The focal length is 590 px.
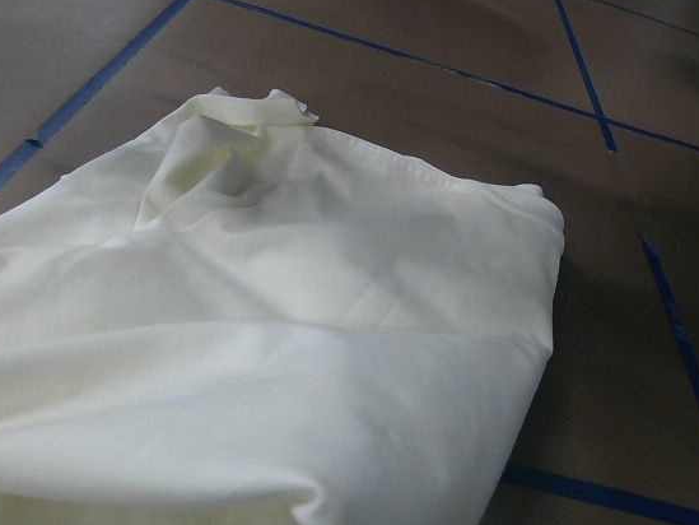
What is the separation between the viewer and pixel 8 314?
0.817 feet

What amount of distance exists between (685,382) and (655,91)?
1.412 feet

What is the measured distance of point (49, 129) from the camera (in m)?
0.347

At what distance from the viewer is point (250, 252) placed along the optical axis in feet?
1.006

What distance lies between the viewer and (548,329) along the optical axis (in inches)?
12.12

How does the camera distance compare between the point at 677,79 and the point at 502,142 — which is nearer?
the point at 502,142

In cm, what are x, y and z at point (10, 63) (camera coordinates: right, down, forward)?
(-21.9, -12.9, 38.8)

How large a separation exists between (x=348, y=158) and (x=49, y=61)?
0.209m

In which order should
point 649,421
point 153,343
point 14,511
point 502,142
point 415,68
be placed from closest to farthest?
point 14,511 → point 153,343 → point 649,421 → point 502,142 → point 415,68

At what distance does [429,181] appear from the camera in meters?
0.395

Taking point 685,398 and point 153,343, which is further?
point 685,398

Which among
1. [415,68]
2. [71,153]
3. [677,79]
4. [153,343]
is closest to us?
[153,343]

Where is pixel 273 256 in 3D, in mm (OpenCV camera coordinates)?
(-40, -3, 310)

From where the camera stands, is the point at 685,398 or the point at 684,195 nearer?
the point at 685,398

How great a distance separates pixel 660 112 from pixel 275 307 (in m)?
0.504

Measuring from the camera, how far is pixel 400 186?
1.264 feet

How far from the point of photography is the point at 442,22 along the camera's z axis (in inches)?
24.61

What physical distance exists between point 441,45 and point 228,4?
0.206 m

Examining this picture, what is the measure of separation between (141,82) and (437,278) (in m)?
0.243

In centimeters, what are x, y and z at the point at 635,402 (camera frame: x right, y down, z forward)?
(14.9, 7.3, 30.4)

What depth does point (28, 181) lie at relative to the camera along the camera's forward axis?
0.311 m

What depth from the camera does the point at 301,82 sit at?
1.508ft

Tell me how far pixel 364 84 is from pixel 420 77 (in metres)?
0.064
